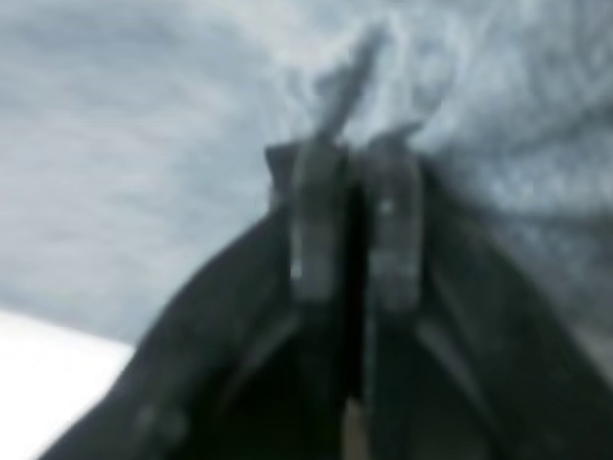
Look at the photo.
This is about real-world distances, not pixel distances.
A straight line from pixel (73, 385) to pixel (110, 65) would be 0.06 m long.
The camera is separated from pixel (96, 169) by 0.14 m.
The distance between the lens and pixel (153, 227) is 0.13 m.
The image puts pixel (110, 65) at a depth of 0.14 m.
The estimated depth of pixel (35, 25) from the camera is 0.14 m.
